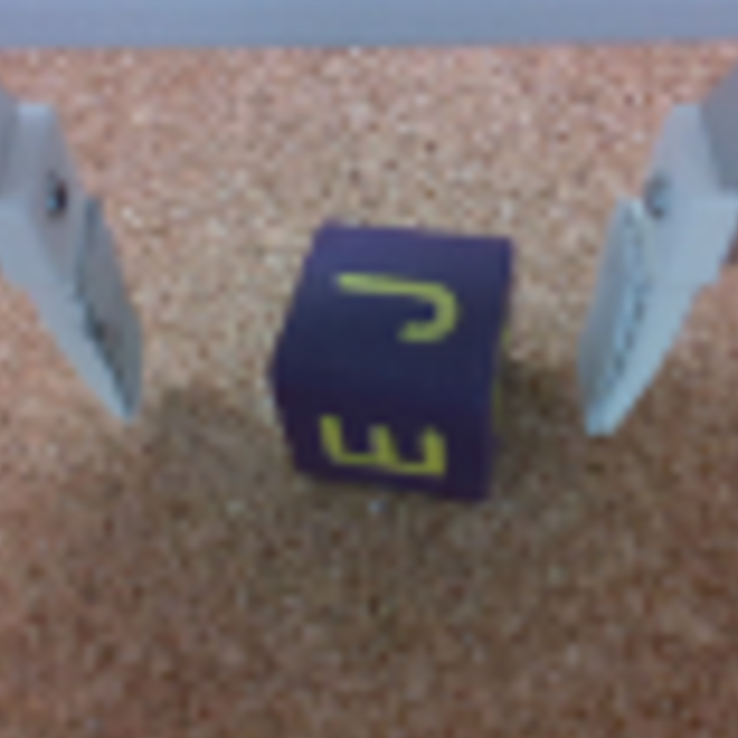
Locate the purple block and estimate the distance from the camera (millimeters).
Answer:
(392, 383), 153 millimeters

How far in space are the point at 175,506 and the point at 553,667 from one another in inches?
2.70

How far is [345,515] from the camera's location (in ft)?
0.556

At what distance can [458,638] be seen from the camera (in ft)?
0.510

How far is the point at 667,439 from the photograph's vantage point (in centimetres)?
17.2

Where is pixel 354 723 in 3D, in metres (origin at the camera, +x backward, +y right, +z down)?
(-0.150, -0.002, 0.053)

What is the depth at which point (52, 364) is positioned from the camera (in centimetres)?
19.4

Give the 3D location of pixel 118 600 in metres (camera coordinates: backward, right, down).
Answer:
(-0.164, -0.041, 0.038)

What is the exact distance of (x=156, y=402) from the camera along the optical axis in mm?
186

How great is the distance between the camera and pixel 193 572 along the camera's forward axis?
0.543 feet

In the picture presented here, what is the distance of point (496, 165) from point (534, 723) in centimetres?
11.8

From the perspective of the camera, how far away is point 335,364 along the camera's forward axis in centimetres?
15.4

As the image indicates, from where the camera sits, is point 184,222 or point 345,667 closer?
point 345,667

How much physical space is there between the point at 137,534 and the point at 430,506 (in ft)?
0.164

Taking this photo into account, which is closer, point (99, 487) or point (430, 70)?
point (99, 487)

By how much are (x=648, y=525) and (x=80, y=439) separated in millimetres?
101

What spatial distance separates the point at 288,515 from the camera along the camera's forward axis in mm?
170
